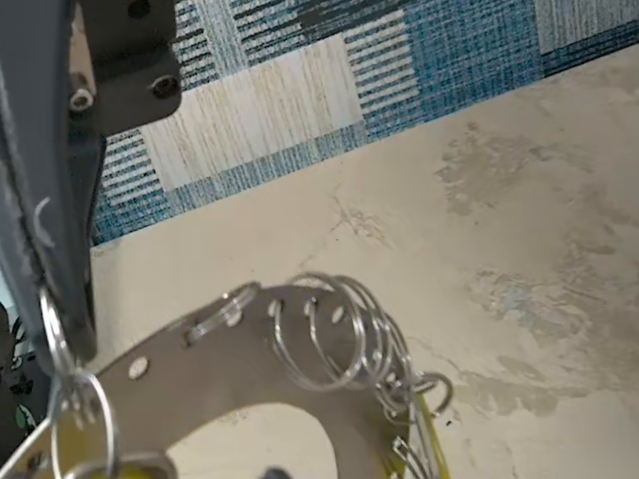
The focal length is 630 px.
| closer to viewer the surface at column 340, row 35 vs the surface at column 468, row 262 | surface at column 468, row 262 |
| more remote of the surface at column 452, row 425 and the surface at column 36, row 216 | surface at column 452, row 425 |
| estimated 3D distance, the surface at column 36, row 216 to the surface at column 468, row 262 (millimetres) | 482 |
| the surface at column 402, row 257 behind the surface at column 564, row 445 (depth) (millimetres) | 146 |
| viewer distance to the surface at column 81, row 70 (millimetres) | 148 |
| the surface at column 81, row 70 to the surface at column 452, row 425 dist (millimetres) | 365 |
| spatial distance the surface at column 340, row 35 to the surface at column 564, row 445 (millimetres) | 444 |
